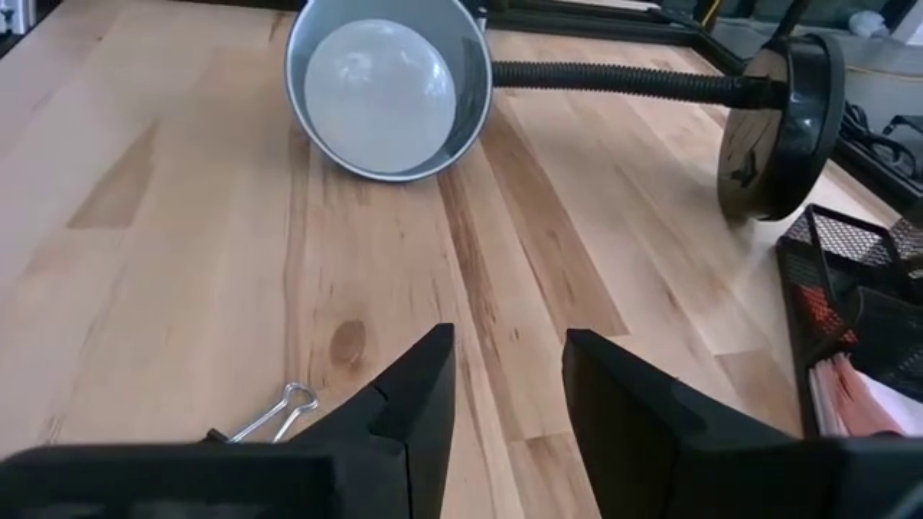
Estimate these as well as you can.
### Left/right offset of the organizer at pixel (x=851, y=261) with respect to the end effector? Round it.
25 cm to the right

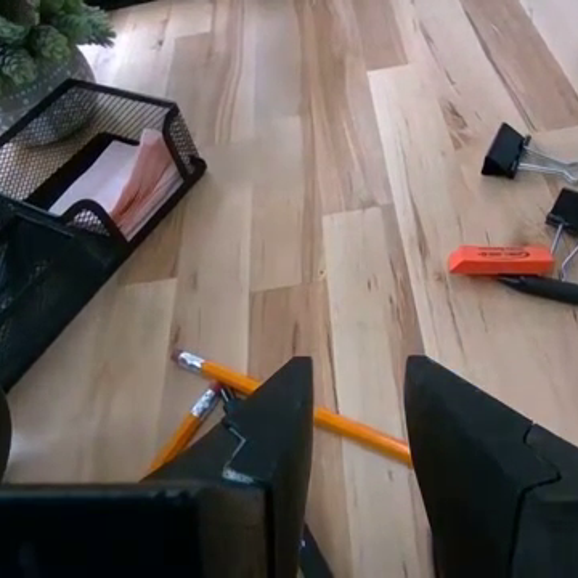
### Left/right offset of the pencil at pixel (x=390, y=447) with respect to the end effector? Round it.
2 cm to the right

